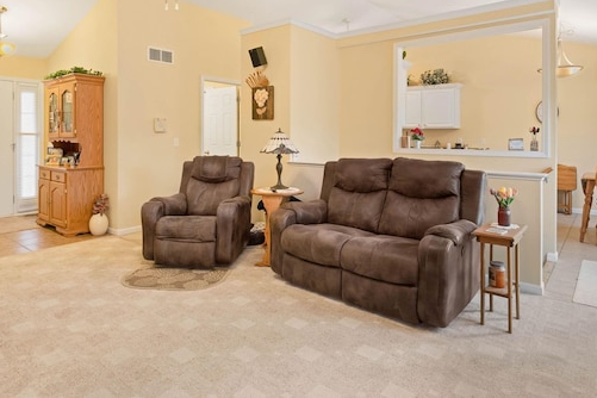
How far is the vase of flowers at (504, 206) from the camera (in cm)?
271.7
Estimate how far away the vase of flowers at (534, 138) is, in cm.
443.9
